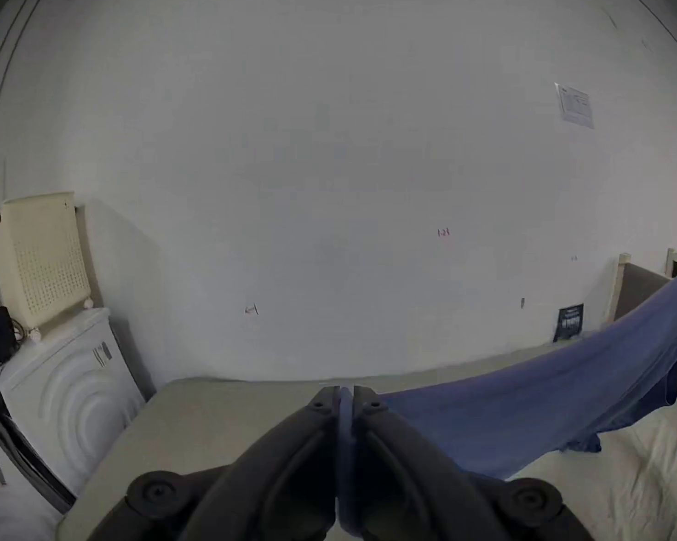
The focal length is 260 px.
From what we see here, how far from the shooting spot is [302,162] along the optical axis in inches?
28.27

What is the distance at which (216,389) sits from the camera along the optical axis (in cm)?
81.7

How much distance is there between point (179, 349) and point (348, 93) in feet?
3.587

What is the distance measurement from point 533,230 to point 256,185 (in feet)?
3.044

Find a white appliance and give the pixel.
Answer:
(64, 395)

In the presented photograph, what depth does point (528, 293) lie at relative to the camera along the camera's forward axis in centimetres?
79.2

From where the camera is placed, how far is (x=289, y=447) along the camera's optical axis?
0.065 metres

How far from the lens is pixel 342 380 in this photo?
0.866 metres

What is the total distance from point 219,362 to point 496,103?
134.8 centimetres

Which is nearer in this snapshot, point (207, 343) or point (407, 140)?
point (407, 140)

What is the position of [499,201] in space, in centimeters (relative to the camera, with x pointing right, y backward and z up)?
(51.5, -71.7, 22.8)

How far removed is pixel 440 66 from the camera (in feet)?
2.028

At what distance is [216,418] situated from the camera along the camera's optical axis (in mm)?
664

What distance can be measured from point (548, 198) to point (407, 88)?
0.613 metres

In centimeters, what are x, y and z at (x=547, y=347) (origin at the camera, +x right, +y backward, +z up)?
(83.6, -79.3, -30.3)

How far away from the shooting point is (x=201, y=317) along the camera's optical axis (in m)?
0.855

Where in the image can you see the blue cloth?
(552, 404)

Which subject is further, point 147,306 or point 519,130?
point 147,306
